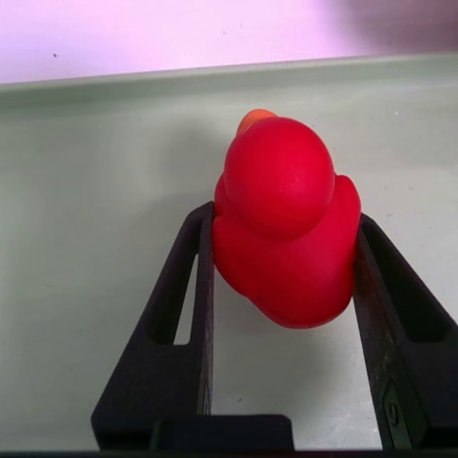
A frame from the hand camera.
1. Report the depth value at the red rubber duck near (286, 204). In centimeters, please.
It's about 11.0 cm away.
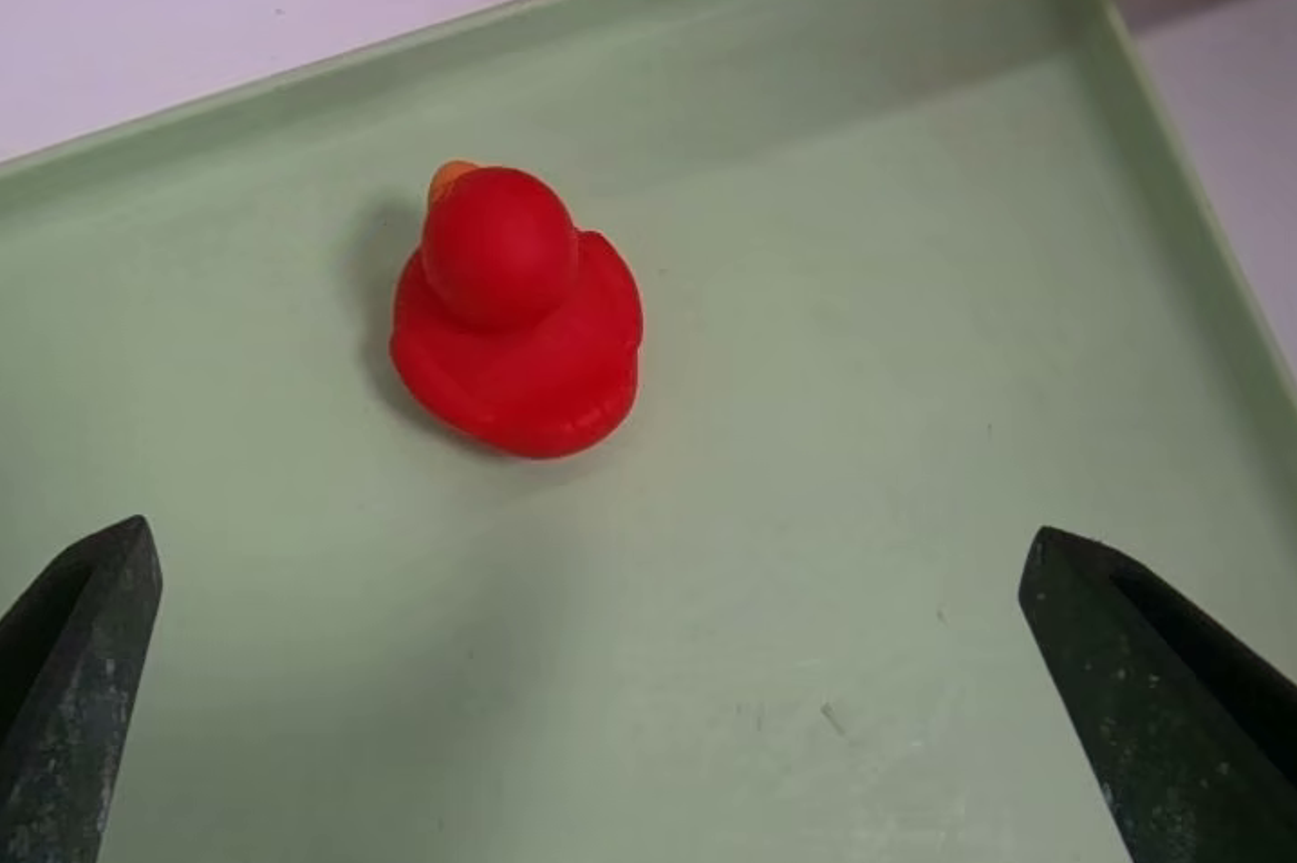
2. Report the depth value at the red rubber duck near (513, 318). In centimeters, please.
It's about 20.2 cm away.
